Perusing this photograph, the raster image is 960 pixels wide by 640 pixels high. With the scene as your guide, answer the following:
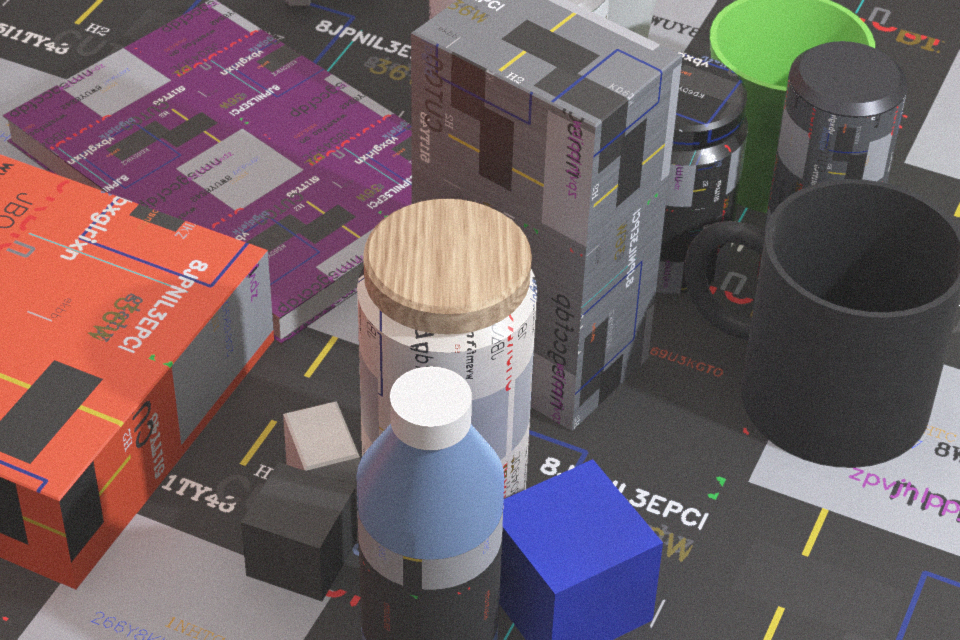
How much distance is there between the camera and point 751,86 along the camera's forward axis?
0.990 m

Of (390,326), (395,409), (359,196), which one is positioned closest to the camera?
(395,409)

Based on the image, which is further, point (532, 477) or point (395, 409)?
point (532, 477)

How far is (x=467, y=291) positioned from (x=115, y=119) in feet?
1.144

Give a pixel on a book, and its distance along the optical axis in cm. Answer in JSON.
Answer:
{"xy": [233, 149], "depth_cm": 105.4}

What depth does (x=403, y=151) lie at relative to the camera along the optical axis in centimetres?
105.5

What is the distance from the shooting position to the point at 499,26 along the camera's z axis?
86.1 cm

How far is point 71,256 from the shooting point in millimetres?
933

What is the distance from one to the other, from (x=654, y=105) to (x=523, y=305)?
4.30 inches

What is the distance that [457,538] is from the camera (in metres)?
0.772

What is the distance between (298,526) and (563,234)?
0.165 m

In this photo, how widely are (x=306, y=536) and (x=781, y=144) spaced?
28.7cm

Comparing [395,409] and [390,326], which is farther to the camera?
[390,326]

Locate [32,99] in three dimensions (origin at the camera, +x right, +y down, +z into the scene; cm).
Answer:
(-23.5, -11.6, 107.9)

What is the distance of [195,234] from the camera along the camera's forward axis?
3.102ft

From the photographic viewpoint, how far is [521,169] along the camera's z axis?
861 mm

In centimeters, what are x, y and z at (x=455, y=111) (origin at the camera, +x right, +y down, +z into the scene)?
(-1.0, -8.8, 86.8)

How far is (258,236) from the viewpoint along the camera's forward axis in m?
1.007
